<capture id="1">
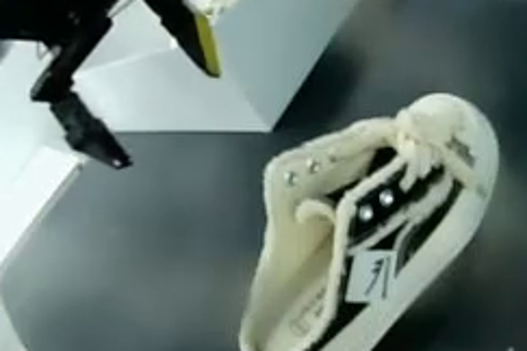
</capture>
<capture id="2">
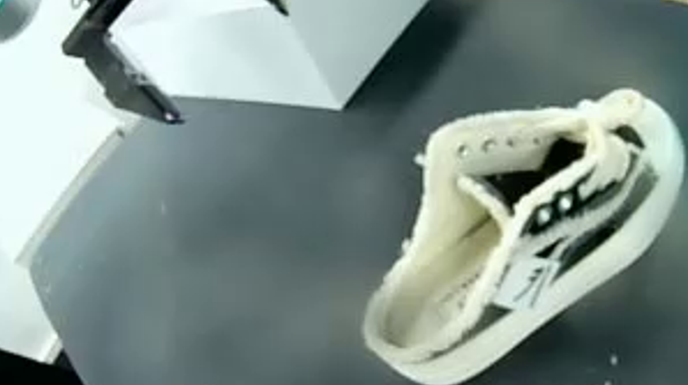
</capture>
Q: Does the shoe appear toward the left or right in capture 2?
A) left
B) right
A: B)
